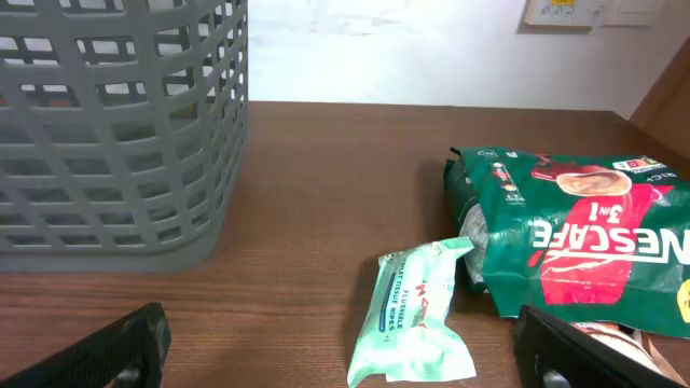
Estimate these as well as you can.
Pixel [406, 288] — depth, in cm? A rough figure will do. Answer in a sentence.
The distance from the camera to pixel [406, 288] is 25 cm.

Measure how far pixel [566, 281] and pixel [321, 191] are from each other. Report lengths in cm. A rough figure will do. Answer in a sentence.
The distance separating pixel [566, 281] and pixel [321, 191] is roughly 25 cm.

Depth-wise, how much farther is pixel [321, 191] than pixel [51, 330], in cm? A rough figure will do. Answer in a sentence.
From the viewpoint, pixel [321, 191] is farther than pixel [51, 330] by approximately 15 cm.

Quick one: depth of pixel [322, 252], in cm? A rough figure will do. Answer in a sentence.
From the lens, pixel [322, 252] is about 33 cm away.

